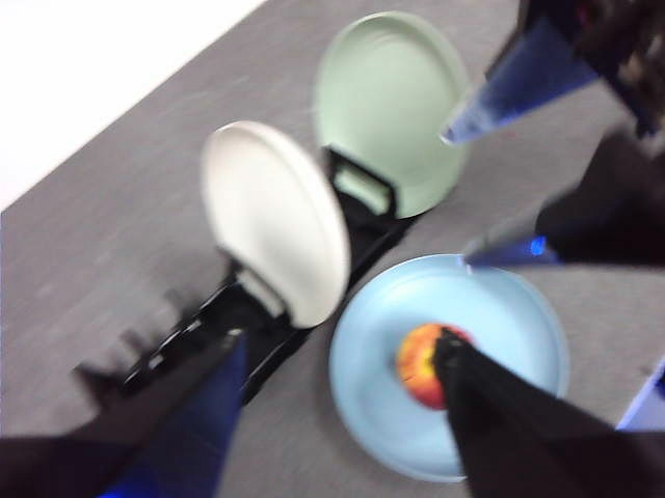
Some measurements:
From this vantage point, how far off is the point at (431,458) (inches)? Somewhere near 15.7 in.
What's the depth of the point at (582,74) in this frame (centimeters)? About 20.5 cm from the camera.
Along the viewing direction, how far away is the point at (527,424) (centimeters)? About 8.2 cm.
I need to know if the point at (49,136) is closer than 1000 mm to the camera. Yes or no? Yes.
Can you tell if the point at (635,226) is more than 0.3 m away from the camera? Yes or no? No.
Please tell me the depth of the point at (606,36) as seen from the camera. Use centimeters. Looks like 16.5 cm.
